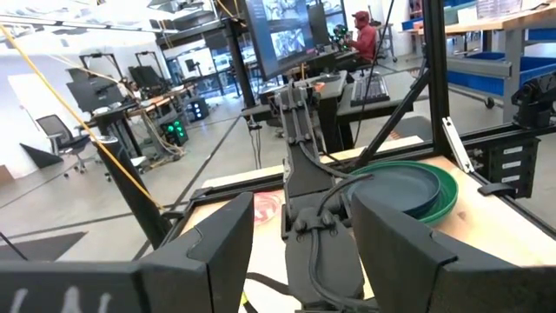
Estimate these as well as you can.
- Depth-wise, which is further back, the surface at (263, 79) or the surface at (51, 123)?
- It would be the surface at (51, 123).
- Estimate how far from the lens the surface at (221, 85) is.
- 596 cm, roughly.
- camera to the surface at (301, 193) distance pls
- Its depth is about 33 cm.
